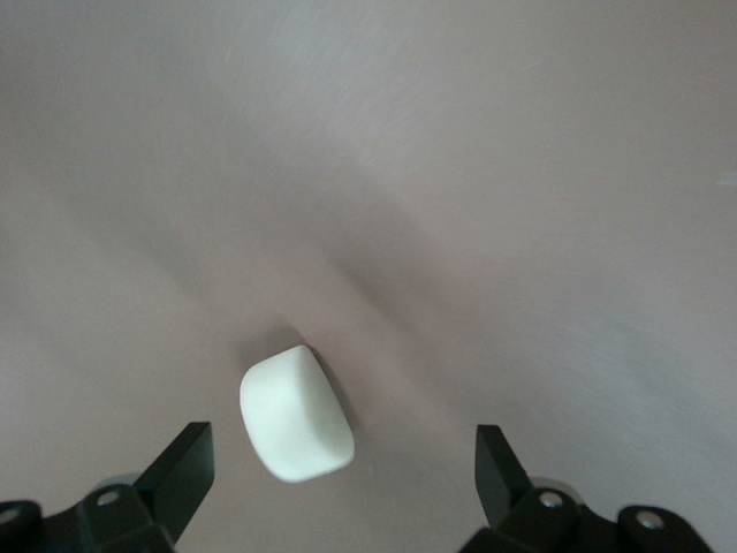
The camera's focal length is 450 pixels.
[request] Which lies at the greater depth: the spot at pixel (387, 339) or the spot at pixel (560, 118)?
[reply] The spot at pixel (387, 339), by depth.
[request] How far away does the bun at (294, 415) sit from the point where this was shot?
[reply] It's about 8.2 inches away.
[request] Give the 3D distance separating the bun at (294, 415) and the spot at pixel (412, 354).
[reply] Approximately 2.5 inches.
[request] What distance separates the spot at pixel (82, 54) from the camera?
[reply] The spot at pixel (82, 54) sits about 8.5 inches away.
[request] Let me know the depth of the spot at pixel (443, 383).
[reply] Approximately 8.7 inches.
